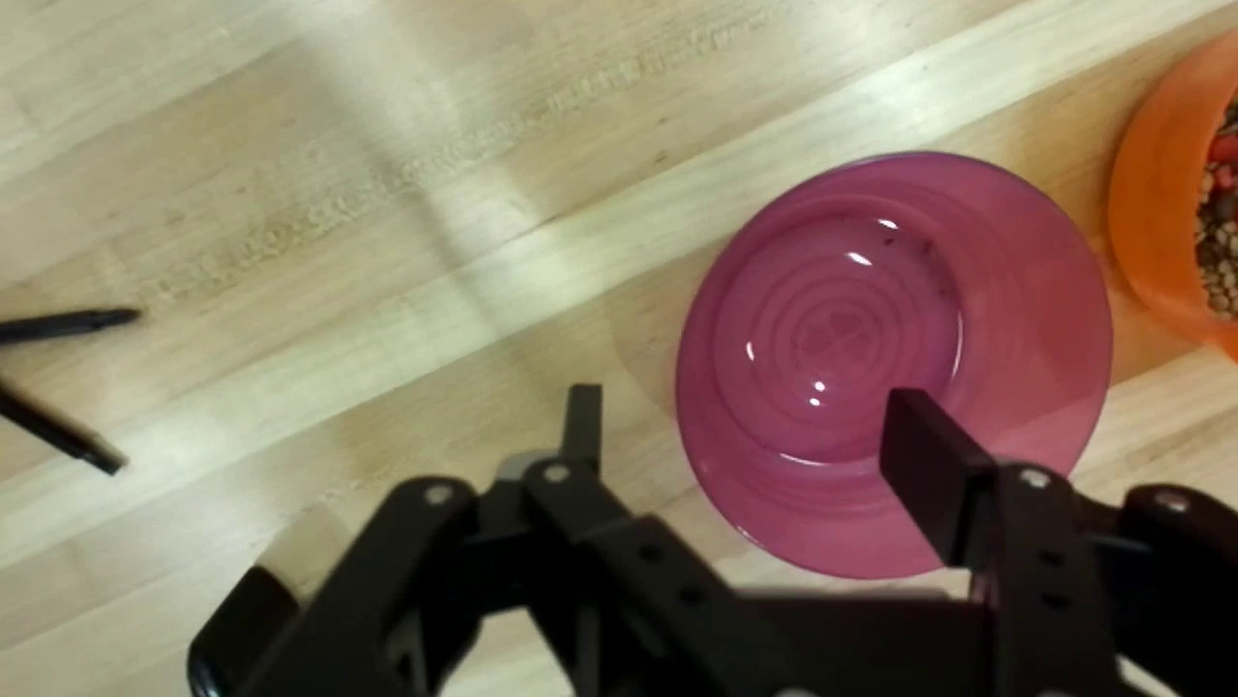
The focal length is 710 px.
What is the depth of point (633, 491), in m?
0.248
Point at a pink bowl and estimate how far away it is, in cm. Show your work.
Position in the image: (842, 318)
Edges: (705, 494), (1074, 225)
Size in pixels = sqrt((1074 - 705)^2 + (494 - 225)^2) = 457 px
Physical size ≈ 14.3 cm
Depth = focal length * physical size / size in pixels = 710 * 14.3 / 457 = 22.2 cm
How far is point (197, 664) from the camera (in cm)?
20.6
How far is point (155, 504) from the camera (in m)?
0.240
